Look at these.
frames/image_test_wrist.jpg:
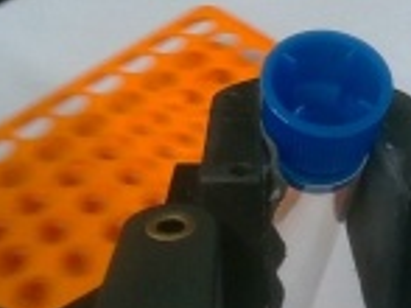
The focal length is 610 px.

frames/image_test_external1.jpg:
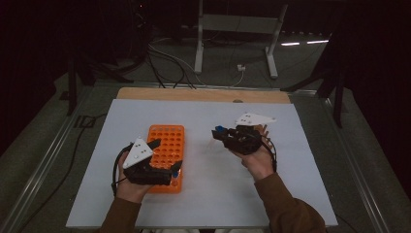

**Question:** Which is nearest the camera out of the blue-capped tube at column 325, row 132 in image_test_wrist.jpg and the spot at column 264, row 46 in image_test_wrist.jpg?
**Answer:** The blue-capped tube at column 325, row 132 in image_test_wrist.jpg

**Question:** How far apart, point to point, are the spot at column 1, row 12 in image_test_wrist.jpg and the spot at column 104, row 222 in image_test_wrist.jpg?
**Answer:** 0.292 m

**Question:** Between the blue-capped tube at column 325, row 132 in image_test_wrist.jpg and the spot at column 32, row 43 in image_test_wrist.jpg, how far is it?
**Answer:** 0.421 m

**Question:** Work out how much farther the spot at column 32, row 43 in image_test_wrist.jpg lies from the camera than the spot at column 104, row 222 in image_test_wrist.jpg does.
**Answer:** 0.186 m

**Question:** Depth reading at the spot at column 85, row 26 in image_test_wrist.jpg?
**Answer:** 0.468 m

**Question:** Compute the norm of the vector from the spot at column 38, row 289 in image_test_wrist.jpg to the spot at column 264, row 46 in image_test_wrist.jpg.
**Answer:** 0.172 m

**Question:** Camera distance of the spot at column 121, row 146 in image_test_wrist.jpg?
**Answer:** 0.307 m

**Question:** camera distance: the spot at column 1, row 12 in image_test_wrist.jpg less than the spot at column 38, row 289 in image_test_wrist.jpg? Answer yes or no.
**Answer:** No

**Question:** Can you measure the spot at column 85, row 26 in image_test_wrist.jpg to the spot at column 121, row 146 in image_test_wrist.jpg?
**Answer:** 0.193 m

